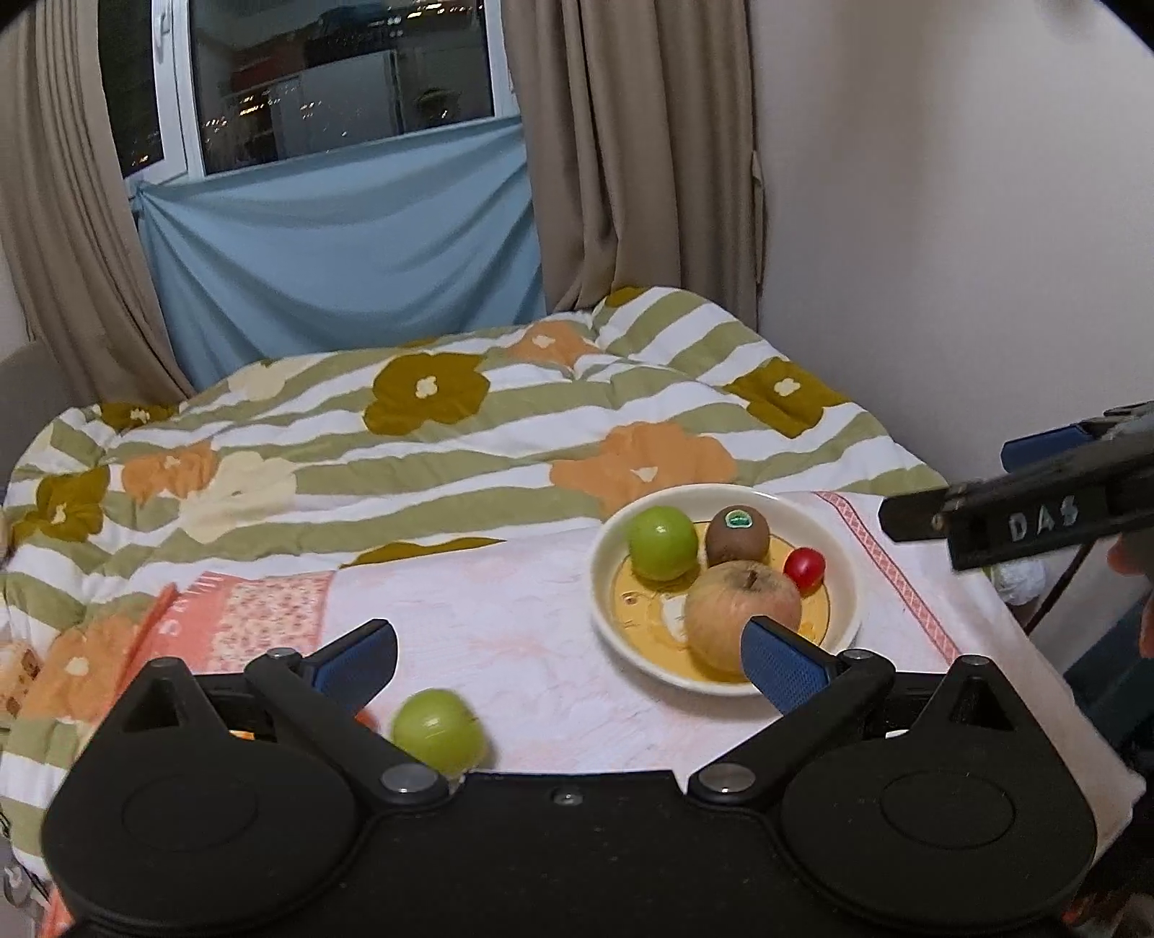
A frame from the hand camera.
Question: The cream plate at (x=852, y=577) would fall on which page of a book spread, left or right, if the image is printed as-is?
Answer: right

Question: With col = 1 - int(2 * x / width), which index would the cream plate at (x=852, y=577) get, column 0 or column 1?
Answer: column 0

